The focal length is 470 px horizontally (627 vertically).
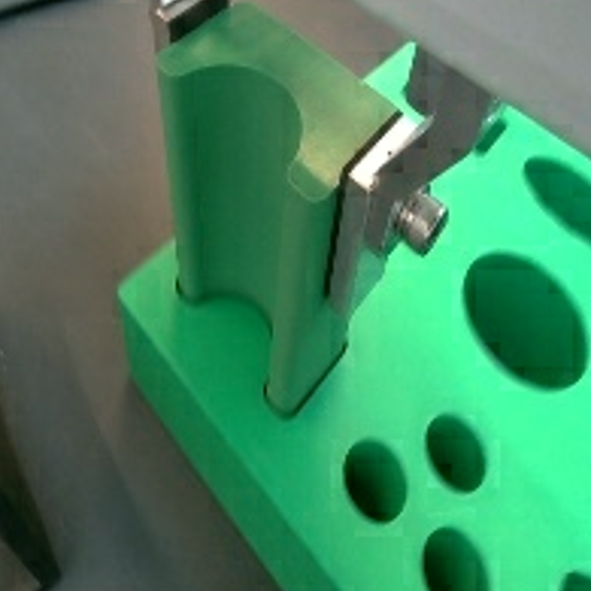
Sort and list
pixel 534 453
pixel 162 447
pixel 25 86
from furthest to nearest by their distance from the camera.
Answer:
pixel 25 86 > pixel 162 447 > pixel 534 453

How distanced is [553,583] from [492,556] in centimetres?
1.9

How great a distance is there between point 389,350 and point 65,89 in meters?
0.244

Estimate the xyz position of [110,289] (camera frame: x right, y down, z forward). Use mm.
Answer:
(-93, -2, 231)

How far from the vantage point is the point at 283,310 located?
0.444 ft

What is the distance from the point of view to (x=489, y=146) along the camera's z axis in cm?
25.8

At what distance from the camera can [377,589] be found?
0.143 metres

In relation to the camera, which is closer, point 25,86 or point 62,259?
point 62,259

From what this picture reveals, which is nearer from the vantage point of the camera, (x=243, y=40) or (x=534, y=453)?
(x=243, y=40)

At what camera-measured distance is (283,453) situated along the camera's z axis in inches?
6.17

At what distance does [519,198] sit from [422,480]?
13.0 cm

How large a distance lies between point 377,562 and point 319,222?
83 millimetres

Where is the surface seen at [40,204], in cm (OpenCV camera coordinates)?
(-14.0, -3.8, 24.7)

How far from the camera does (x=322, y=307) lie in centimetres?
14.2

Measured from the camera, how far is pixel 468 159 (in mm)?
247

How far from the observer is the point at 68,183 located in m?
0.258

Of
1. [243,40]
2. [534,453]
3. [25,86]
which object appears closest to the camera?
[243,40]

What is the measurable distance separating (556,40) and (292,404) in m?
0.115

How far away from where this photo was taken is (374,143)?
12.1 centimetres

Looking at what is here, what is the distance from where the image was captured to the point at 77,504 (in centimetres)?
18.3

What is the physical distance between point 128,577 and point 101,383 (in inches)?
2.58

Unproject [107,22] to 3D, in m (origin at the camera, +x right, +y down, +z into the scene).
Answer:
(-0.138, -0.151, 0.333)

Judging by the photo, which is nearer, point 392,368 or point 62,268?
point 392,368
